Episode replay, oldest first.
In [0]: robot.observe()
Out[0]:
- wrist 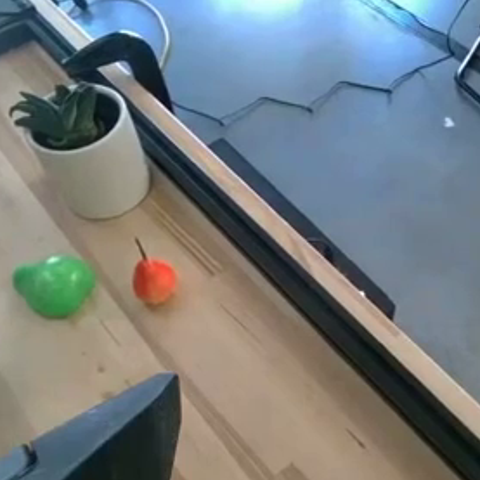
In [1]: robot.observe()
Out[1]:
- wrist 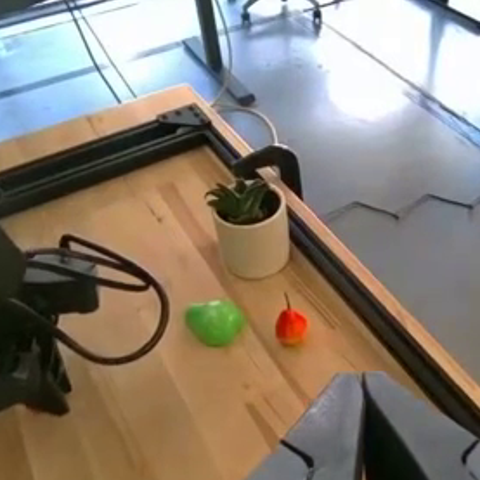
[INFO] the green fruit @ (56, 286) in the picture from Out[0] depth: 39.8 centimeters
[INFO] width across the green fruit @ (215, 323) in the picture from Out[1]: 5.6 centimeters
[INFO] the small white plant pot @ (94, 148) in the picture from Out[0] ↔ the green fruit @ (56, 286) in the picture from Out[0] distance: 10.2 centimeters
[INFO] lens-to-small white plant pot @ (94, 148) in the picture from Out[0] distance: 39.7 centimeters
